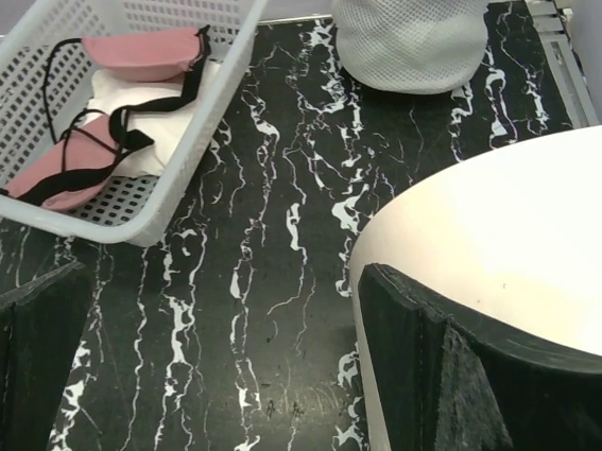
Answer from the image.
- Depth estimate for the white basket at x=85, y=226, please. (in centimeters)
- About 34.8 centimeters.
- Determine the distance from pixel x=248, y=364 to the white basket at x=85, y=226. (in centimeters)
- They're about 18.1 centimeters apart.
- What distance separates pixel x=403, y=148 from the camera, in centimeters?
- Pixel x=403, y=148 sits about 49.7 centimeters away.
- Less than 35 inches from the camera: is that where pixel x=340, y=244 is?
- yes
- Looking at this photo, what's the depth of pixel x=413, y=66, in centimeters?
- It's 47.3 centimeters away.
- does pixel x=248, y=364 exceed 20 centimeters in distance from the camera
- yes
